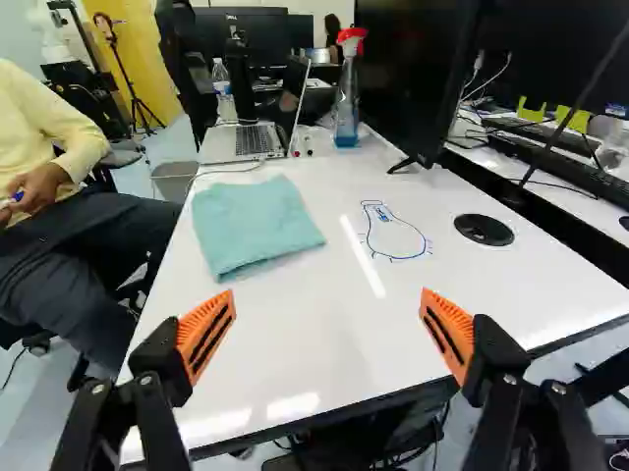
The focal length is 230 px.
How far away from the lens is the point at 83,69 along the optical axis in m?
2.433

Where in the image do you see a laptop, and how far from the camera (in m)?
(243,141), 0.699 m

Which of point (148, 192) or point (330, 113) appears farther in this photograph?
point (148, 192)

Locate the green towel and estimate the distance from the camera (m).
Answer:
(253,224), 0.373 m

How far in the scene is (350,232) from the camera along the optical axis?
38.6 centimetres

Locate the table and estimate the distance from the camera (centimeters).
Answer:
(324, 293), 28.4 centimeters

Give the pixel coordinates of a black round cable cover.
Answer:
(483,230)

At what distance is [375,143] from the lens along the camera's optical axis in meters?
0.729

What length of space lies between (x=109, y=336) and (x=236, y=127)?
2.382 ft

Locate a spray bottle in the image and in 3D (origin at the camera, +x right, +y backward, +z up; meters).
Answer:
(348, 93), at (0.069, -0.630, 0.410)

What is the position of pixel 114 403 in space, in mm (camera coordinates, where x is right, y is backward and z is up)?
(-91, -101, -70)

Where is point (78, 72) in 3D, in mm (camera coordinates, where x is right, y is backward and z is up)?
(-2620, -2390, 1860)

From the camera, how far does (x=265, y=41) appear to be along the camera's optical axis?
143.0 centimetres

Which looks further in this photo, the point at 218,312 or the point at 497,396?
the point at 218,312

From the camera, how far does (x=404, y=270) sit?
0.316 meters

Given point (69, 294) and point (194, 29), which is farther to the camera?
point (194, 29)

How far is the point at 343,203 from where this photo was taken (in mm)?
457

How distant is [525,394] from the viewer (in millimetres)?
99

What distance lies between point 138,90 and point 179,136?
861 millimetres

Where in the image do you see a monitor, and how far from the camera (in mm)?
[413, 74], 464 mm

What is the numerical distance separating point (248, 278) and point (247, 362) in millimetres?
109

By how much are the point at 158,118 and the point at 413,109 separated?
14.560 feet

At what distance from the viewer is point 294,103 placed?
1.957 ft
